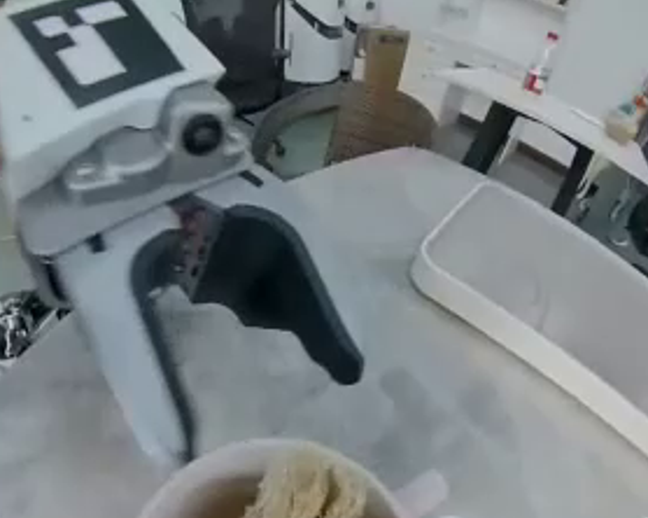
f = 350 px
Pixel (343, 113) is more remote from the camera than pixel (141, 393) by 97.2 cm.
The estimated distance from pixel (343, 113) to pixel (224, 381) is 101.0 cm.
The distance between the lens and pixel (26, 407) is 16.4 cm.
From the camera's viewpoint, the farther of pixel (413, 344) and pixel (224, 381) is pixel (413, 344).
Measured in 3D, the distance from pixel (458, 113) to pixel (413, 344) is 321.7 cm.
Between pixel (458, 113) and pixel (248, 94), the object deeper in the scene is pixel (458, 113).
